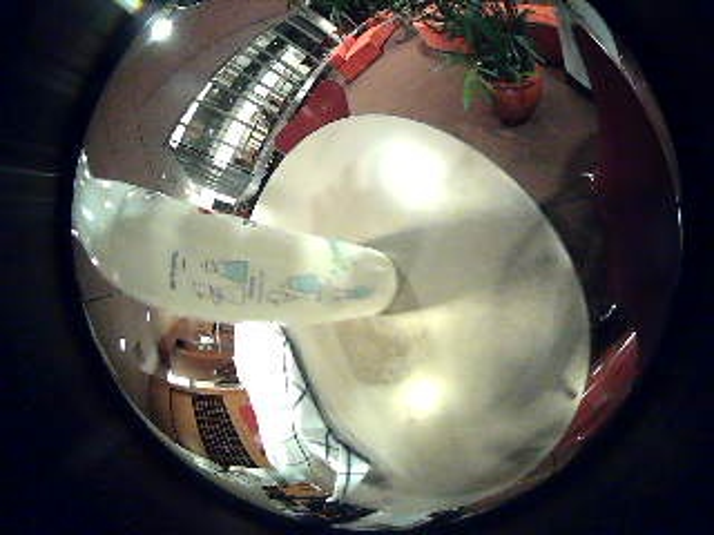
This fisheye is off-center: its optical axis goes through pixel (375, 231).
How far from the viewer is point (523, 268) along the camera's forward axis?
69 mm

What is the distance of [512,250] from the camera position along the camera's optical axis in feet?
0.245

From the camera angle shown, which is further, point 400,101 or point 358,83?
point 358,83

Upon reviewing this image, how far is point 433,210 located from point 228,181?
560.4cm

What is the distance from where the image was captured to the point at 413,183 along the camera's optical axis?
12.8cm

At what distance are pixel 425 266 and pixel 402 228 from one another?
0.108 feet

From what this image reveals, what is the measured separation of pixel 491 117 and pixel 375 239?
1.306 metres

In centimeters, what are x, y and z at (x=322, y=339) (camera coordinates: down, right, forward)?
(12.0, -5.9, 14.5)

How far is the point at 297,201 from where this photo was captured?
0.269 meters

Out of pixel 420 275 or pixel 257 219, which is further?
pixel 257 219

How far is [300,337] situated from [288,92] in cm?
623.0

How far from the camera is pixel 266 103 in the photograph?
367.5 cm

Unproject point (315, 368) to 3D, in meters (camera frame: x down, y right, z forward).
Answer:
(0.161, -0.071, 0.140)

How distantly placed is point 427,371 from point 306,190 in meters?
0.273

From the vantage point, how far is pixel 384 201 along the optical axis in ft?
0.466

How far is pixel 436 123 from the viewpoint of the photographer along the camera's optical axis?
46.33 inches

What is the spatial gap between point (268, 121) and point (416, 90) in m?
4.601

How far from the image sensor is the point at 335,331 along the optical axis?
13.7cm

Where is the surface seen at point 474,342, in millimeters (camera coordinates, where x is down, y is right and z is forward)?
(66, 52, 72)

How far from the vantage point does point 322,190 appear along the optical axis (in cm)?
22.1

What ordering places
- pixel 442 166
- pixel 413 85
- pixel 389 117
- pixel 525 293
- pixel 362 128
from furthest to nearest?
pixel 413 85 > pixel 362 128 > pixel 389 117 > pixel 442 166 > pixel 525 293

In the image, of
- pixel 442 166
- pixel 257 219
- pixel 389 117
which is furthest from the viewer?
pixel 257 219

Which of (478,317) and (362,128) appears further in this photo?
(362,128)
